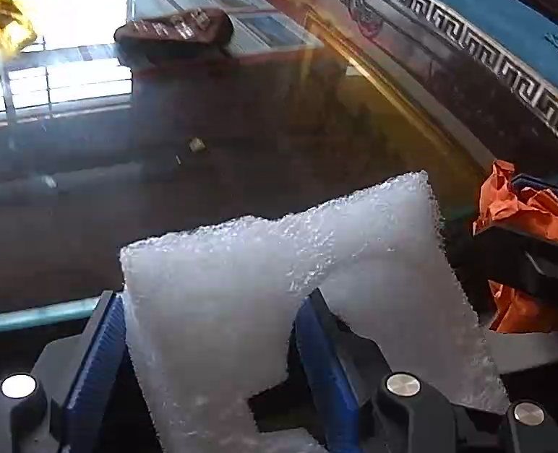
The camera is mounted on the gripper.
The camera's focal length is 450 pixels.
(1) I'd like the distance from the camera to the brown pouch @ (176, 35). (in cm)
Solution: Approximately 31.7 cm.
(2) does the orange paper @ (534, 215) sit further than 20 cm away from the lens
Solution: No.
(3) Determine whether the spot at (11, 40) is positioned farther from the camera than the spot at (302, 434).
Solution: Yes.
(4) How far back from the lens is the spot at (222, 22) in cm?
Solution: Approximately 31.9 cm.
